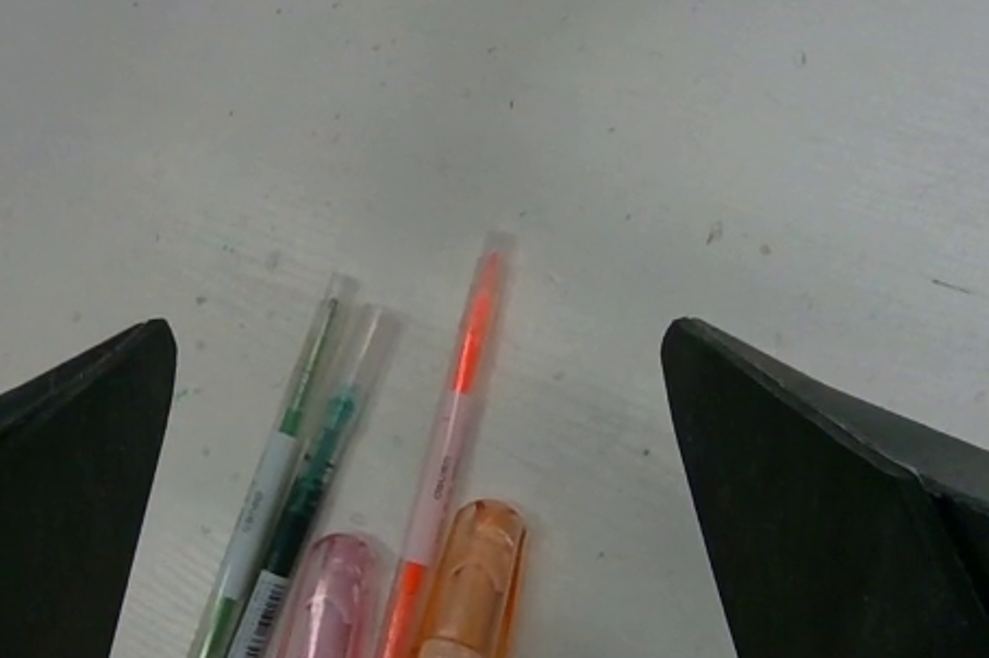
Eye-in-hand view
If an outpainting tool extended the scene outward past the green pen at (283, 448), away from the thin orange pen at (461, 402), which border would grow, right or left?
left
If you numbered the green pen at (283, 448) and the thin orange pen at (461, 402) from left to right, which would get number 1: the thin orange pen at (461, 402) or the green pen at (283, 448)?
the green pen
